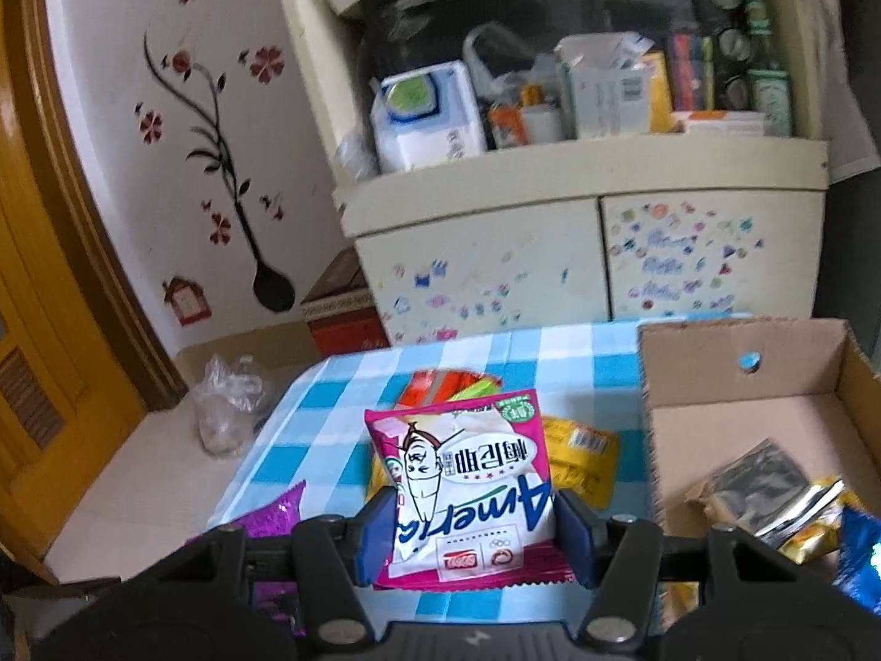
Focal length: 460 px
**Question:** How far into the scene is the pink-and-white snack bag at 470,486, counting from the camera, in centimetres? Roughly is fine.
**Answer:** Approx. 13 centimetres.

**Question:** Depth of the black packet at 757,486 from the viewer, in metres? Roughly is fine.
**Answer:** Approx. 0.22 metres.

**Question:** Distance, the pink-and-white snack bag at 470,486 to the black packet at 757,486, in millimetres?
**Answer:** Approx. 185 millimetres.

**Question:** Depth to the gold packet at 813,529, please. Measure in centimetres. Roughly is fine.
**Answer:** Approx. 19 centimetres.

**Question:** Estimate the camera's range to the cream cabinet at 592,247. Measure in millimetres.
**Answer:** Approx. 447 millimetres.

